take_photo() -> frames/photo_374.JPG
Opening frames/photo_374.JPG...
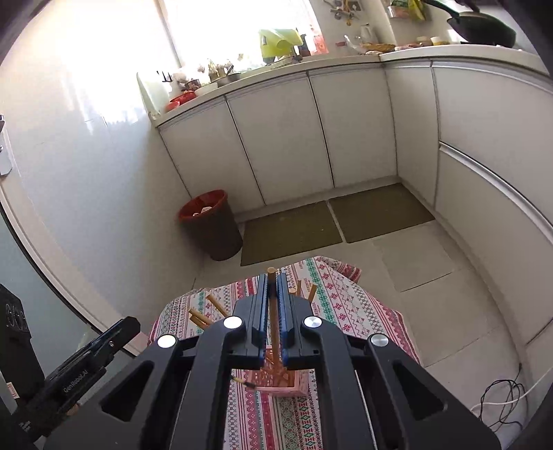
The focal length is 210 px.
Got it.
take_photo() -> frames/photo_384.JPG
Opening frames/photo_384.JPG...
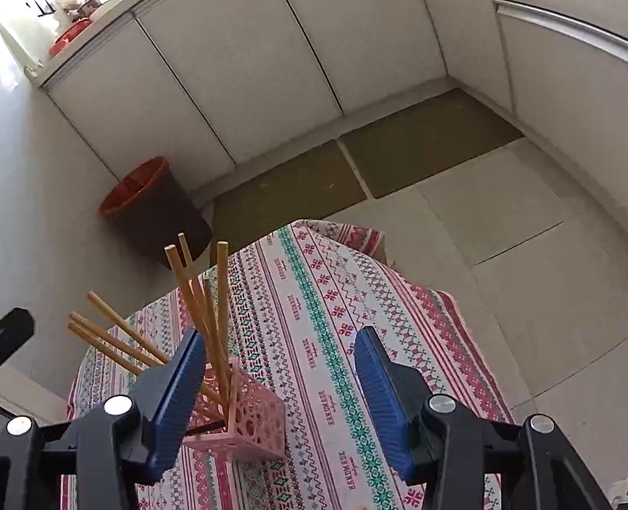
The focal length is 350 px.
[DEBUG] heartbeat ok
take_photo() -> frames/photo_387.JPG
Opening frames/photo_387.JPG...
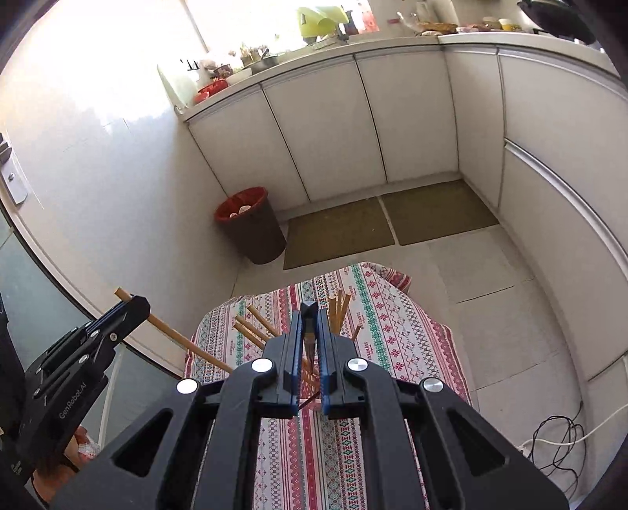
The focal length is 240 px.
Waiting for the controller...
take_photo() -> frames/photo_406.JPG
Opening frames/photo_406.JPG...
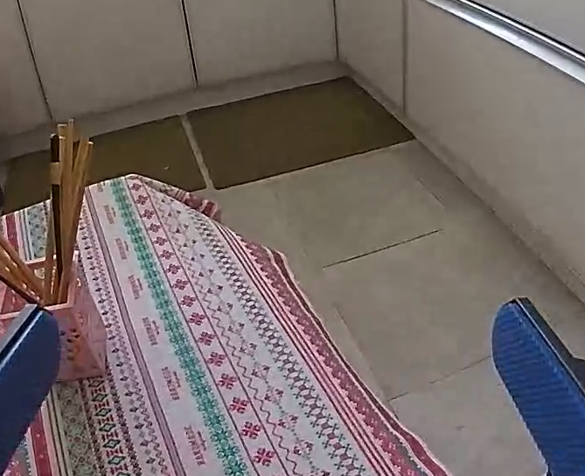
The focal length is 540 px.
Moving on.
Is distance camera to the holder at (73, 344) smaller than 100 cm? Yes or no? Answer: Yes.
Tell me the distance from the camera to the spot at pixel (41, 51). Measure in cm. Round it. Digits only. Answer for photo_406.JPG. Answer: 118
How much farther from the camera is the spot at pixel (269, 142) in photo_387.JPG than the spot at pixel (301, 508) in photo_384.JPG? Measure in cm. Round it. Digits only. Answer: 72
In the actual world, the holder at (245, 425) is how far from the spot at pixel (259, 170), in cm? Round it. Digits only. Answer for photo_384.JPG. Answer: 105
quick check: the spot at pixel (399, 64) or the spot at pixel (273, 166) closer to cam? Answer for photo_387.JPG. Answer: spot at pixel (399, 64)
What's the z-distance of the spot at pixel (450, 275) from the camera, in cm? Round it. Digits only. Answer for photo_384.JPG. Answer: 68
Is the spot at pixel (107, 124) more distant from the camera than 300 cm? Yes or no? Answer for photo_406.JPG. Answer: No.
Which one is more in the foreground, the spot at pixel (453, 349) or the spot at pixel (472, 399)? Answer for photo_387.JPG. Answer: spot at pixel (453, 349)
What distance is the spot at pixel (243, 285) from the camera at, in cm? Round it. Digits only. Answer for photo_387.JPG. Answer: 110
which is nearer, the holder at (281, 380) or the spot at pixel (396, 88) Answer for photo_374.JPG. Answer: holder at (281, 380)
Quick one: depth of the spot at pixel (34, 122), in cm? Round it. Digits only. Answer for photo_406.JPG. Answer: 129
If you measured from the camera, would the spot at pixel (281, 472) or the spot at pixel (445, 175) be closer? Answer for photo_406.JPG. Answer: spot at pixel (281, 472)
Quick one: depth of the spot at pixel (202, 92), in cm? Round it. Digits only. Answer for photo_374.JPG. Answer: 100
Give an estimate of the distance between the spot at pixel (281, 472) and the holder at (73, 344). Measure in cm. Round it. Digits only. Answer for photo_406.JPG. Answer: 21
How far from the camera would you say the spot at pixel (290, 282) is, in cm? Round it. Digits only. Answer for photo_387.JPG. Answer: 101
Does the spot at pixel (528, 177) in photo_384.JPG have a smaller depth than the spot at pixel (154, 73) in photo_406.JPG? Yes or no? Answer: Yes.
